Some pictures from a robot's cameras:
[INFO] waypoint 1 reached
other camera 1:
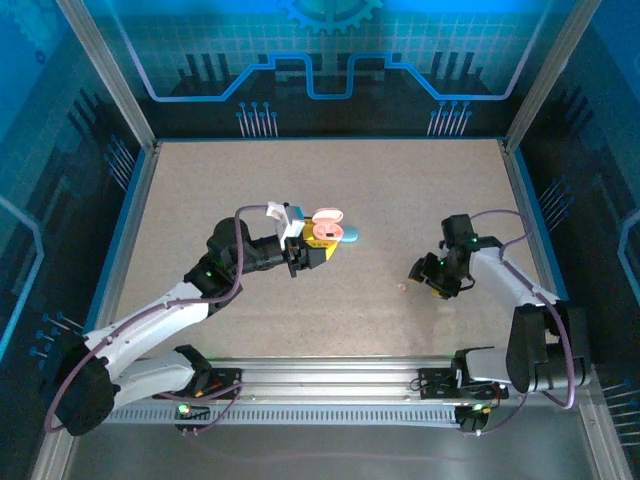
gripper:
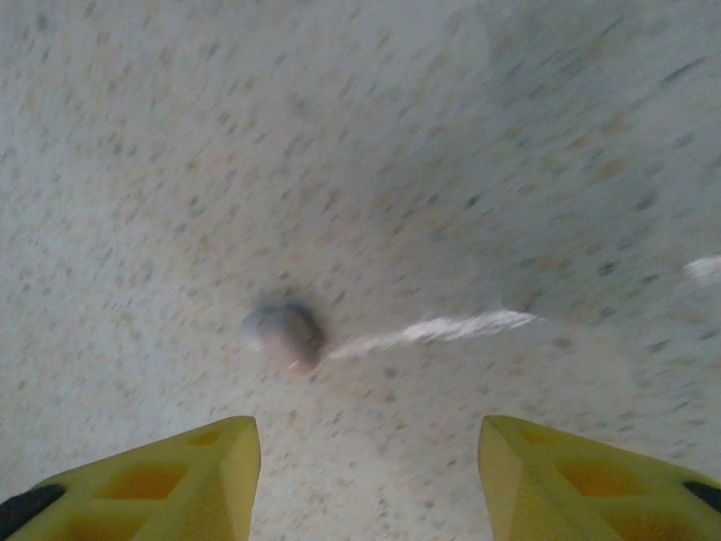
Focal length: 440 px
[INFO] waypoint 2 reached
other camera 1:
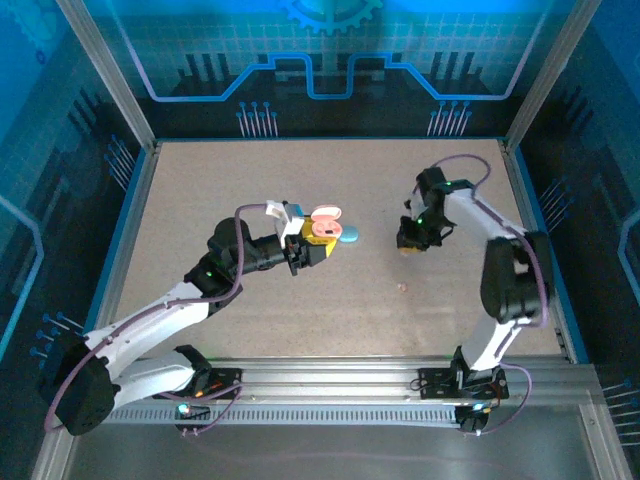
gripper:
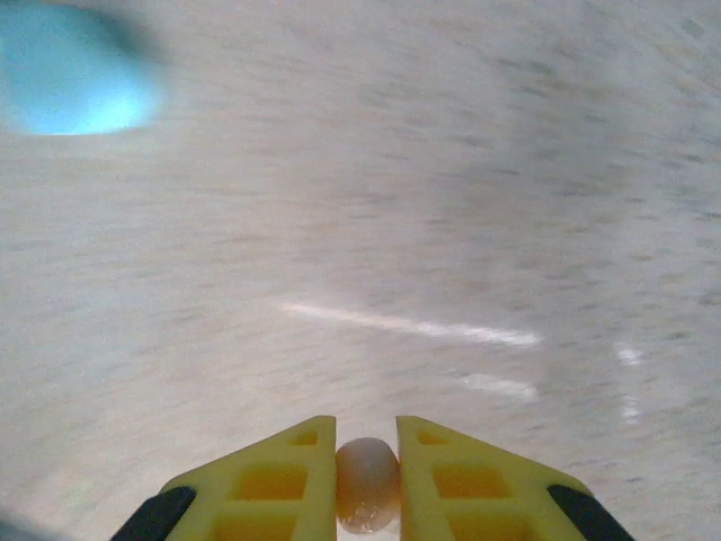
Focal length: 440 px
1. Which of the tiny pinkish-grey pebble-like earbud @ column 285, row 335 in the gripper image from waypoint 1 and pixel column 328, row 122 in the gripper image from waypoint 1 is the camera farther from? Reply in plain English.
I think the tiny pinkish-grey pebble-like earbud @ column 285, row 335 in the gripper image from waypoint 1.
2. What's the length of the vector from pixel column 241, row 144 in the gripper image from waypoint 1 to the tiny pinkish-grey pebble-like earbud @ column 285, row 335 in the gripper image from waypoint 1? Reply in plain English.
About 5.6 centimetres, straight-line.
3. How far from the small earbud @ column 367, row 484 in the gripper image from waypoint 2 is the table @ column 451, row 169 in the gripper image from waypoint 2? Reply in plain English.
About 9.4 centimetres.
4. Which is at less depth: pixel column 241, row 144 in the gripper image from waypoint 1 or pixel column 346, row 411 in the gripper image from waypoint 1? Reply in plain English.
Should be pixel column 241, row 144 in the gripper image from waypoint 1.
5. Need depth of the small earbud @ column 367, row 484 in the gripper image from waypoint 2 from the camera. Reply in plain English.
About 8.1 centimetres from the camera.
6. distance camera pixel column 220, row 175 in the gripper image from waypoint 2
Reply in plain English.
16.7 centimetres.
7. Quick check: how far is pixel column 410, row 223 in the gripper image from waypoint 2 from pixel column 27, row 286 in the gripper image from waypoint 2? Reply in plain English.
About 22.1 centimetres, straight-line.
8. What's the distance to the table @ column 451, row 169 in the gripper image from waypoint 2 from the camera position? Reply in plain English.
The table @ column 451, row 169 in the gripper image from waypoint 2 sits about 13.6 centimetres away.
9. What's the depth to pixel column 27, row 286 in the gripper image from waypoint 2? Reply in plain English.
Depth: 23.9 centimetres.
